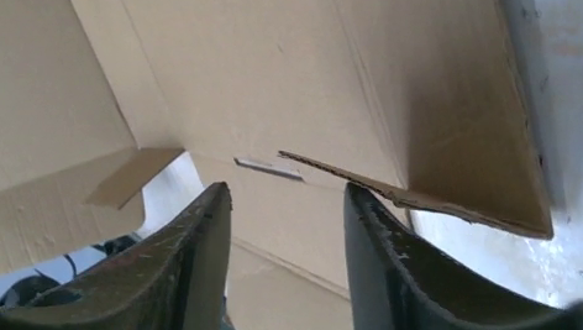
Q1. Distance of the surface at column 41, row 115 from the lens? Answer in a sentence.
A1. It's 37.1 cm away.

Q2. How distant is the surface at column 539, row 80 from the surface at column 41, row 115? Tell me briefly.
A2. Roughly 33.7 cm in a straight line.

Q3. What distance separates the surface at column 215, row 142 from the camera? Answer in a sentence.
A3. The camera is 29.9 cm from the surface at column 215, row 142.

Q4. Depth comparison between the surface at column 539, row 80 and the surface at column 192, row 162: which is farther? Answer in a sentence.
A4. The surface at column 192, row 162 is more distant.

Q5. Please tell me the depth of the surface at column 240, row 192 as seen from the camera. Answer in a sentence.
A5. It's roughly 30.7 cm from the lens.

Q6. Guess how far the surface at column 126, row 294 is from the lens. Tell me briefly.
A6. Maybe 7.6 cm.

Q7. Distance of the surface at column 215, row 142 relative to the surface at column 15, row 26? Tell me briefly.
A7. Close to 16.9 cm.

